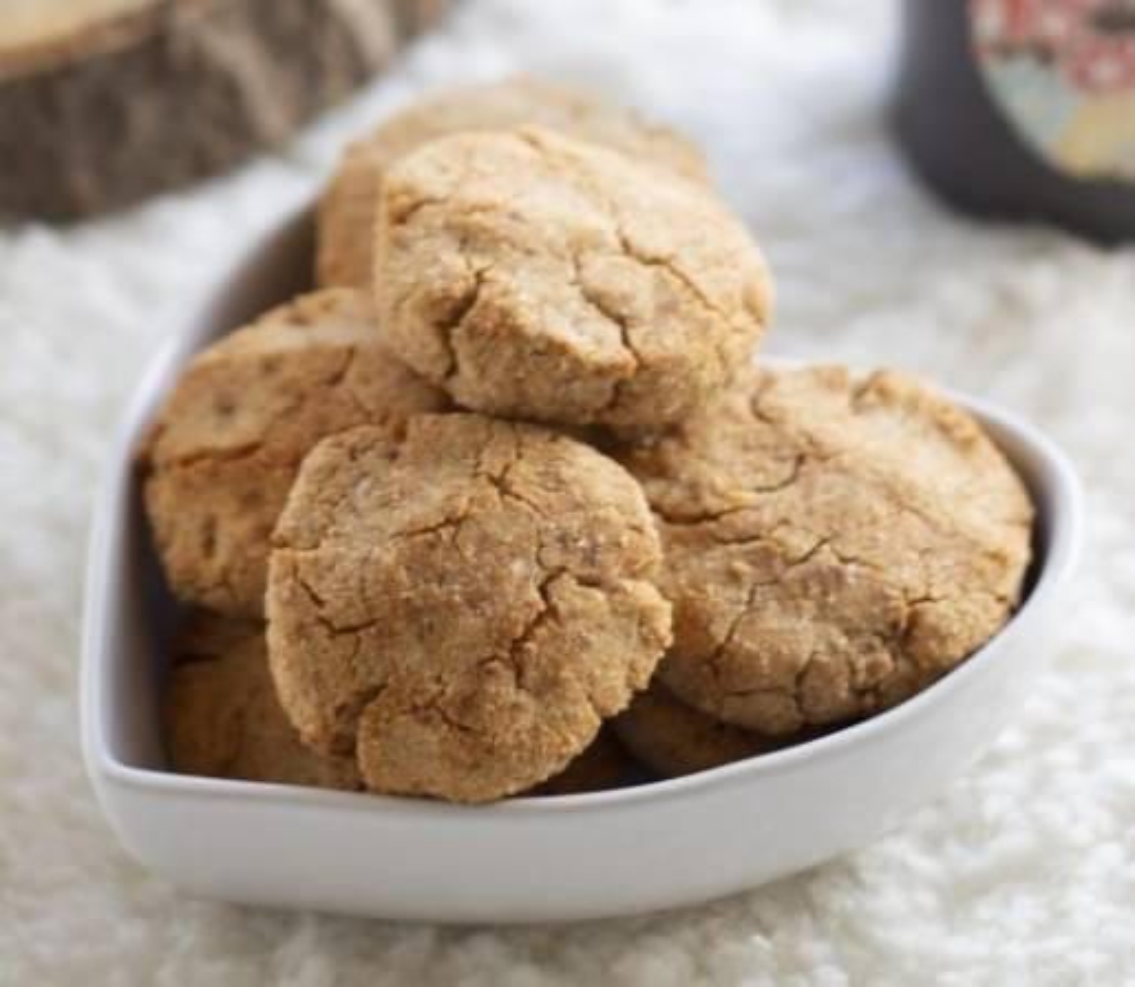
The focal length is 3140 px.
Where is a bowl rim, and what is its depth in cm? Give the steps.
Position in the image: (751, 769)
Edge pixels: (80, 663), (1052, 601)
Size in the image = √((1052 − 80)² + (663 − 601)²) = 974 px
Actual size ≈ 15.2 cm
Distance = focal length × actual size / size in the image = 3140 × 15.2 / 974 = 49.0 cm
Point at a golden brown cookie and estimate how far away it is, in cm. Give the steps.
Position in the image: (831, 544)
Edge pixels: (676, 619), (1008, 464)
Size in the image = √((1008 − 676)² + (619 − 464)²) = 366 px
Actual size ≈ 5.6 cm
Distance = focal length × actual size / size in the image = 3140 × 5.6 / 366 = 48.0 cm
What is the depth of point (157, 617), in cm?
51.6
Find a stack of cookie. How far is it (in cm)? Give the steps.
Position in the image: (553, 484)
Edge pixels: (142, 458), (1030, 511)
Size in the image = √((1030 − 142)² + (511 − 458)²) = 890 px
Actual size ≈ 13.5 cm
Distance = focal length × actual size / size in the image = 3140 × 13.5 / 890 = 47.6 cm
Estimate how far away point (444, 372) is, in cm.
47.4
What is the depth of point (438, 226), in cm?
48.2
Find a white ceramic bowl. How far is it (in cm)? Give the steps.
Position in the image: (542, 829)
Edge pixels: (82, 714), (966, 758)
Size in the image = √((966 − 82)² + (758 − 714)²) = 885 px
Actual size ≈ 13.1 cm
Distance = focal length × actual size / size in the image = 3140 × 13.1 / 885 = 46.5 cm
